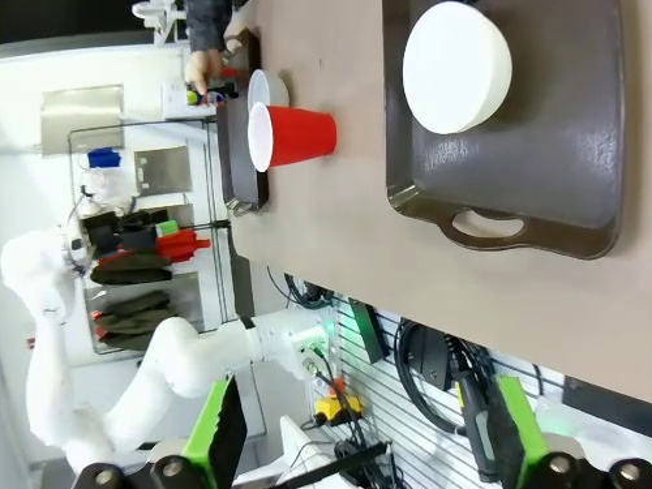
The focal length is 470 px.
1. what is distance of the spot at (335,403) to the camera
The distance between the lens and the spot at (335,403) is 102.6 cm.
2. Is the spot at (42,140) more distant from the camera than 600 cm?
no
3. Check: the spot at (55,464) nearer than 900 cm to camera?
yes
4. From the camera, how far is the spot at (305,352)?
Relative to the camera, the spot at (305,352) sits at a depth of 110.1 cm.
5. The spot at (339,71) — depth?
Measured from the camera, the spot at (339,71) is 64.1 cm away.
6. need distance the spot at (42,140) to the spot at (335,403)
Measured point to point, the spot at (42,140) and the spot at (335,403) are 417.0 cm apart.
